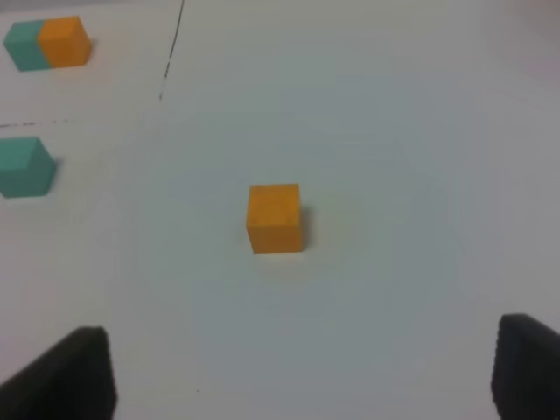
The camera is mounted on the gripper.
Of the two, the point at [142, 91] and the point at [308, 276], which one is farther back? -> point at [142, 91]
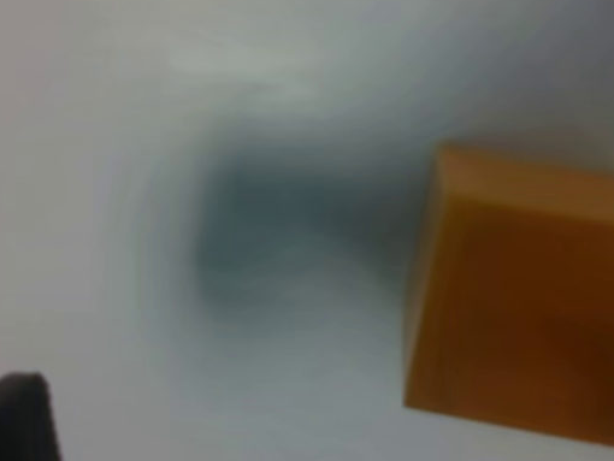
Of the two, the point at [37, 195] and the point at [553, 82], which one is farther back? -> point at [37, 195]
